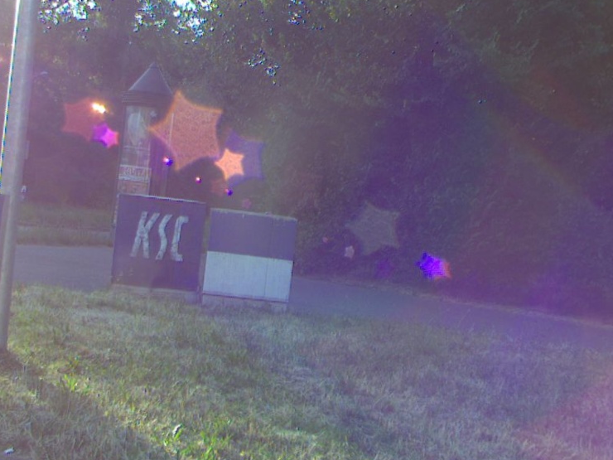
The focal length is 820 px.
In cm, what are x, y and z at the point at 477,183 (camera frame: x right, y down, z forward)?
(345, -90, 1658)

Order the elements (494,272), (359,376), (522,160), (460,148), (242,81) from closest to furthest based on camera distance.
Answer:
(359,376) < (522,160) < (460,148) < (494,272) < (242,81)

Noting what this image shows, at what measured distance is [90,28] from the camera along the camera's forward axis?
5440cm

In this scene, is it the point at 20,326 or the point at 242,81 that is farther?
the point at 242,81

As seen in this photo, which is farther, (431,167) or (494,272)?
(494,272)

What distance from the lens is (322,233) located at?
18.0 metres

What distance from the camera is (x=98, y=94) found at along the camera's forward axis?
5151 cm

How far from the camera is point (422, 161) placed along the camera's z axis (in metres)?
16.4

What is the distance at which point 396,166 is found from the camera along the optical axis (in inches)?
671

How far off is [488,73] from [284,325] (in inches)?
286

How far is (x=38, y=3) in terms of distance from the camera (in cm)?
585

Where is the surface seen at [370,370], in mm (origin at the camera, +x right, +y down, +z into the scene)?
(545, 1147, 6937)

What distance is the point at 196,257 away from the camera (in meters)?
10.6

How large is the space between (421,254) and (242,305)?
22.3 ft

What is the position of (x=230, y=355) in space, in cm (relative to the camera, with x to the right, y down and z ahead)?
(-64, 102, 690)

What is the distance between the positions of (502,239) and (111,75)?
43.2 m

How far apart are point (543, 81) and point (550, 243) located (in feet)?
9.70

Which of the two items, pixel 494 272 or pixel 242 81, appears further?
pixel 242 81

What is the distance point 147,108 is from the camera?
23903 millimetres

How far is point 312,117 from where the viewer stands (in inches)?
730

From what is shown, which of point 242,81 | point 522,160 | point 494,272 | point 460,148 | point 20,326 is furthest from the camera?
point 242,81

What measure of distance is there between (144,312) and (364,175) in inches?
369

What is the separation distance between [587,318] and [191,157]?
5114cm
